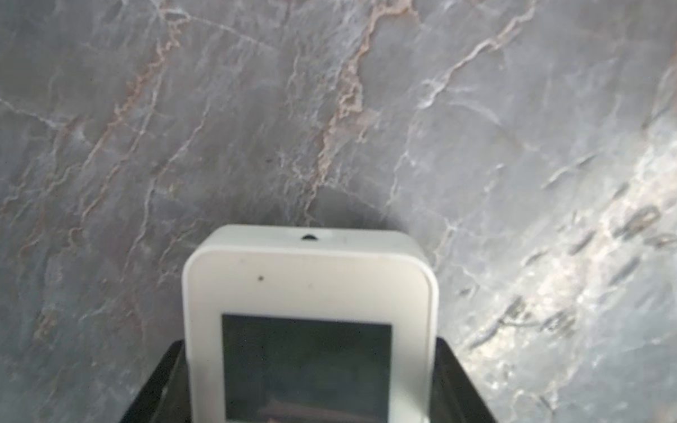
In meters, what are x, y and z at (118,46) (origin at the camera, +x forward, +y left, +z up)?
(0.083, 0.054, 0.037)

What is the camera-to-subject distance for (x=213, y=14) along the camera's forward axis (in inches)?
3.19

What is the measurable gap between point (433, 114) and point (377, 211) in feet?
0.085

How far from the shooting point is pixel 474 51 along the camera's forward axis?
84 millimetres

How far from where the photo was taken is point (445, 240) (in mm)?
98

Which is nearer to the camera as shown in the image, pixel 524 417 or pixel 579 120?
pixel 579 120

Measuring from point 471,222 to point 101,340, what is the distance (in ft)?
0.344

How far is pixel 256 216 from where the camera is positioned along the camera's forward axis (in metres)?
0.096

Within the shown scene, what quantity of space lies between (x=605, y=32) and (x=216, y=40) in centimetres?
8.7

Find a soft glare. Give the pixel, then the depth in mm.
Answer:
(626, 221), 96 mm

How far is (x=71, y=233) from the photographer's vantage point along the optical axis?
98 mm

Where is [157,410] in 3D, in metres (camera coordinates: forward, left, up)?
(0.073, 0.034, -0.034)

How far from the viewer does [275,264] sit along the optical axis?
3.07 inches

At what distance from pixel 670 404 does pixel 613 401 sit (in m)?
0.014

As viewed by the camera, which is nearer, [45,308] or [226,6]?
[226,6]

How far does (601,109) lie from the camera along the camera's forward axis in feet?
0.289

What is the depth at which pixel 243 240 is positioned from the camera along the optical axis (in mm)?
80
